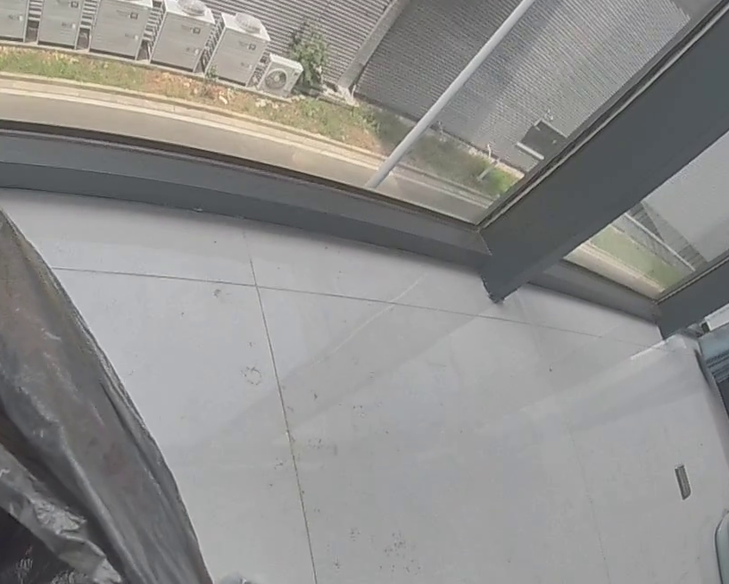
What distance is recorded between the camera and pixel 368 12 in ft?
2.169

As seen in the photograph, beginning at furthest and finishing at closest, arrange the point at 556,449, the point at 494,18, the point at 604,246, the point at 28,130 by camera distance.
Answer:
1. the point at 604,246
2. the point at 556,449
3. the point at 494,18
4. the point at 28,130

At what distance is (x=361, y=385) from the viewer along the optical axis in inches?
29.29

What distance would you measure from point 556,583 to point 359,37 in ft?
3.300

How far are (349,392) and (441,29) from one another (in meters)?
0.574

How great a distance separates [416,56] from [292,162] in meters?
0.267

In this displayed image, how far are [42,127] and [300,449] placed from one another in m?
0.603

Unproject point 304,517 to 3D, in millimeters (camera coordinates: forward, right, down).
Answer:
(559, -63, 289)

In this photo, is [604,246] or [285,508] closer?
[285,508]

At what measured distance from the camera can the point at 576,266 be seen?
1533mm

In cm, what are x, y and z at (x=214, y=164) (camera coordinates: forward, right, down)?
(73.2, -23.2, -21.4)

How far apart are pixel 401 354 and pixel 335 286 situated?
0.167 meters

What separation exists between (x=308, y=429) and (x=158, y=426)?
0.714 ft

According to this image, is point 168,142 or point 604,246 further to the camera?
point 604,246

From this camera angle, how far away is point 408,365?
0.840 meters

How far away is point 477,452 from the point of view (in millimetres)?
845

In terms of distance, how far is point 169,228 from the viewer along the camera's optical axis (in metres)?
0.671

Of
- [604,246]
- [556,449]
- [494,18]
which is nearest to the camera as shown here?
[494,18]

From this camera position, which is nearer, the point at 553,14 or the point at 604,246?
the point at 553,14

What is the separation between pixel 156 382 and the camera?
0.524 metres

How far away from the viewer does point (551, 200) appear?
3.478 ft

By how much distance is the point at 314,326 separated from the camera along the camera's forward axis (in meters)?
0.749

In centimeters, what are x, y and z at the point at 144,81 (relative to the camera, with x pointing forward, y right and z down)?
(62.7, -30.6, -33.2)
